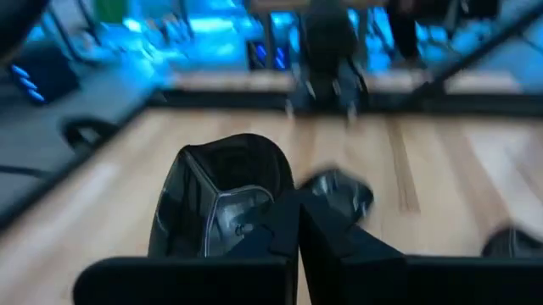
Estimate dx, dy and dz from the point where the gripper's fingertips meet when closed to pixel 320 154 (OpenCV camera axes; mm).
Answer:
(58, -20, 290)

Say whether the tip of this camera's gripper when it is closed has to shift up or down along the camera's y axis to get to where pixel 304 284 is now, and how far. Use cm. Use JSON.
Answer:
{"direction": "down", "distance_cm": 9.9}

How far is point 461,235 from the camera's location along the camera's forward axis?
0.273 meters

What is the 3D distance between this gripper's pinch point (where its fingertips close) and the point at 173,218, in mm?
76

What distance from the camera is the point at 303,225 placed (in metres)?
0.086

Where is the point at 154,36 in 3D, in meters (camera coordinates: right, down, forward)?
(-1.669, -1.683, 3.836)

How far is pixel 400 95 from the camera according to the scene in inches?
18.61

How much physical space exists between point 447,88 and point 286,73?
13.03 inches

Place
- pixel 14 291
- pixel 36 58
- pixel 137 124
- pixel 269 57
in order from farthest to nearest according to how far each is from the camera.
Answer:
1. pixel 36 58
2. pixel 269 57
3. pixel 137 124
4. pixel 14 291

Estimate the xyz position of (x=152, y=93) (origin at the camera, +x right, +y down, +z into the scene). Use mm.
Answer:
(-267, -137, 603)

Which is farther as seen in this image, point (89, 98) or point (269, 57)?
point (89, 98)

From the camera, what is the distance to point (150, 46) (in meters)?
3.817

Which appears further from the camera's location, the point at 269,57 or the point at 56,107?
the point at 56,107

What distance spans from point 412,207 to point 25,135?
10.375 ft

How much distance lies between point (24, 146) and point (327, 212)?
3030 millimetres

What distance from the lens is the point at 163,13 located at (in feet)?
12.467

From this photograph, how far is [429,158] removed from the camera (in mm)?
369

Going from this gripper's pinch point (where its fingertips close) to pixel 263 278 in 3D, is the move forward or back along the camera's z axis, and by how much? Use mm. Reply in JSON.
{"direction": "back", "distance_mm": 74}

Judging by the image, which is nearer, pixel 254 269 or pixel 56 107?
pixel 254 269

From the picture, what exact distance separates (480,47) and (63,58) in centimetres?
366.2

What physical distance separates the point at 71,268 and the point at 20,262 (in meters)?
0.067

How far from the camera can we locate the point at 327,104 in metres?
0.475

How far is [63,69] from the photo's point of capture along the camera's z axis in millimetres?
2910

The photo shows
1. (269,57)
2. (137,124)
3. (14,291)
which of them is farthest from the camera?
(269,57)

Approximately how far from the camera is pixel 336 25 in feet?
1.363

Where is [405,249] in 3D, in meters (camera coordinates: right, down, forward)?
(0.130, 0.092, 0.268)
